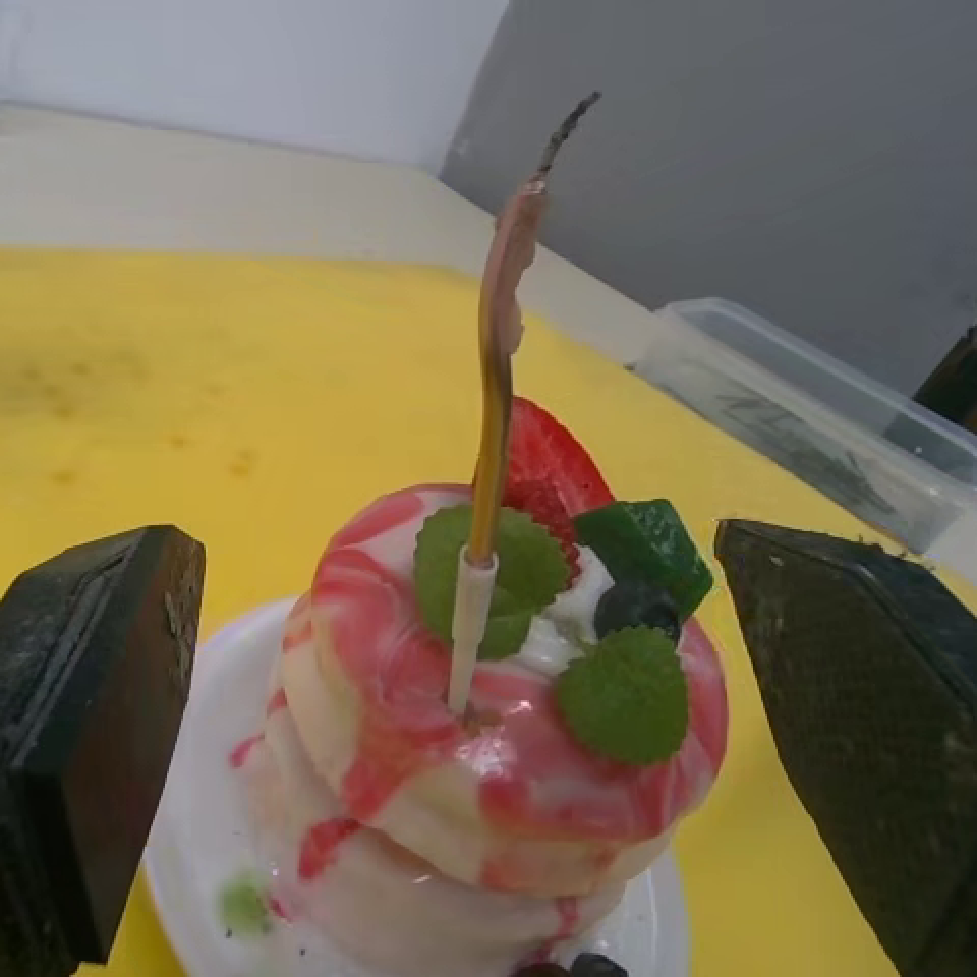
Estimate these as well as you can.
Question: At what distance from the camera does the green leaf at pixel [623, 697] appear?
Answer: Close to 4.3 in.

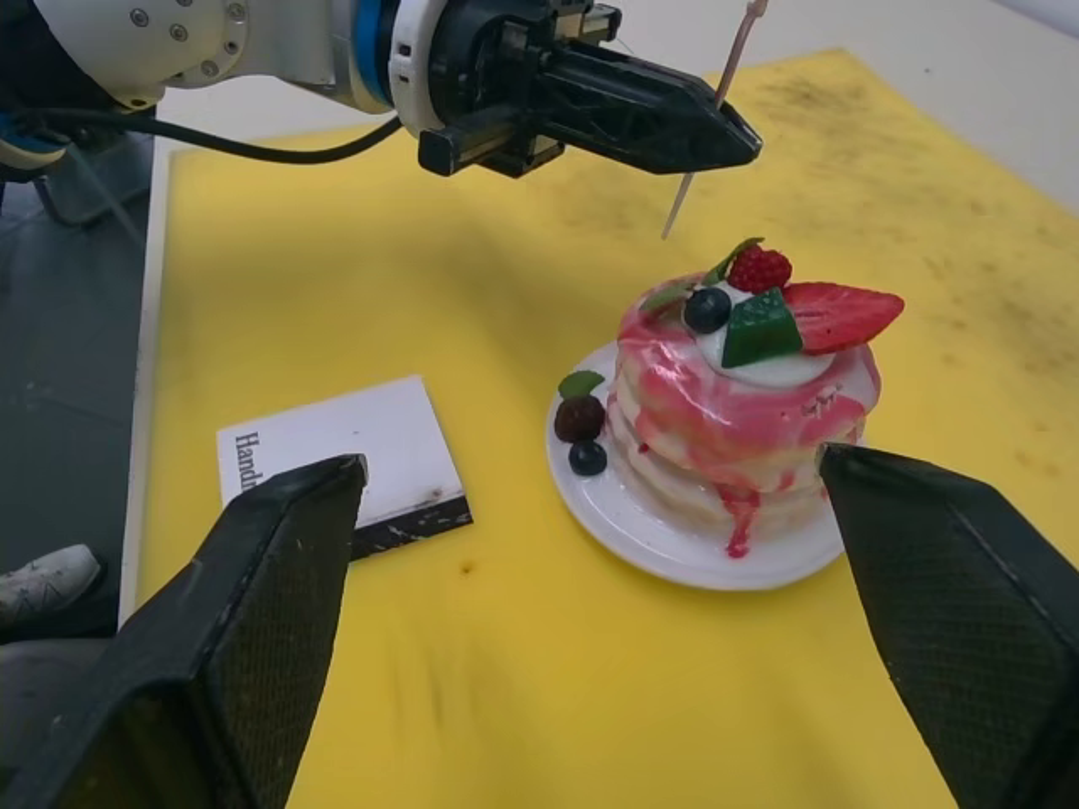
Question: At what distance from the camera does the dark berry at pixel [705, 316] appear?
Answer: Close to 8.0 in.

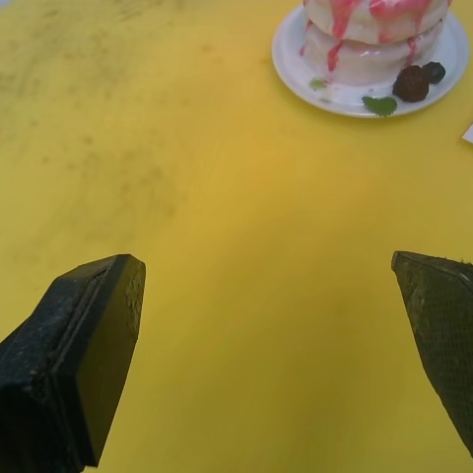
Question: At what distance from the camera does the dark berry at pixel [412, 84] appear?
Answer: Close to 8.4 in.

